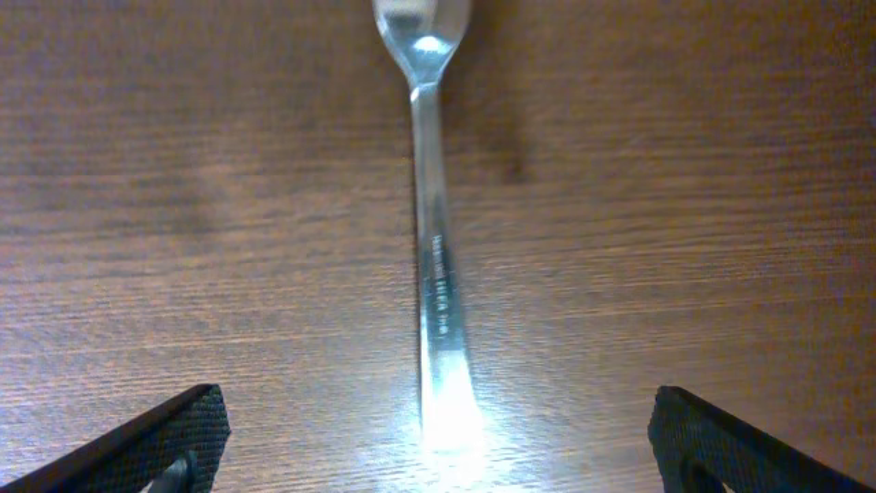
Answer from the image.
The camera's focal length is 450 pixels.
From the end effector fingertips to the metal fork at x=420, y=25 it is 10 centimetres.
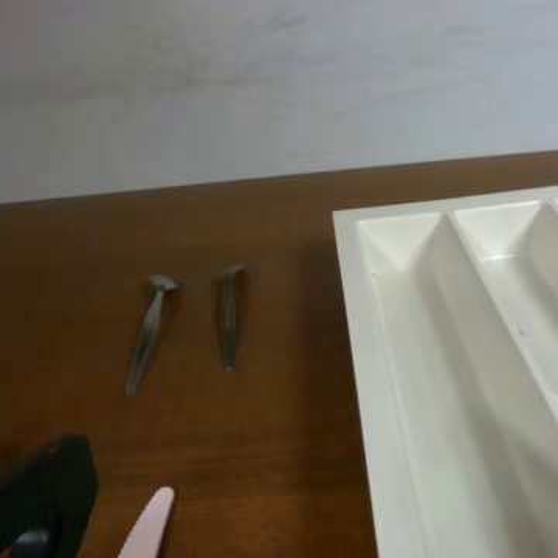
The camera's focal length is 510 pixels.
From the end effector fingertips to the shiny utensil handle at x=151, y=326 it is 33 centimetres.
